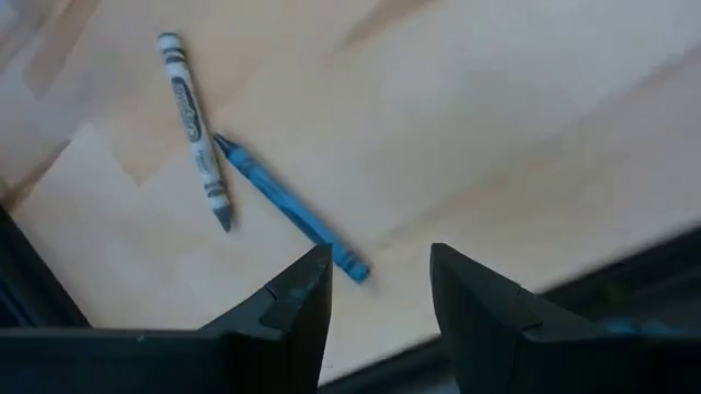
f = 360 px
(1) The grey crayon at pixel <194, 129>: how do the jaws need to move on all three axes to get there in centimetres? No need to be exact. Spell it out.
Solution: Left: eight centimetres, up: three centimetres, forward: six centimetres.
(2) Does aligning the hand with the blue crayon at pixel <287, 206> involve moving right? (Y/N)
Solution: N.
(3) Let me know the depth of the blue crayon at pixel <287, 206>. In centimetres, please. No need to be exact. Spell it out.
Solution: Sixteen centimetres.
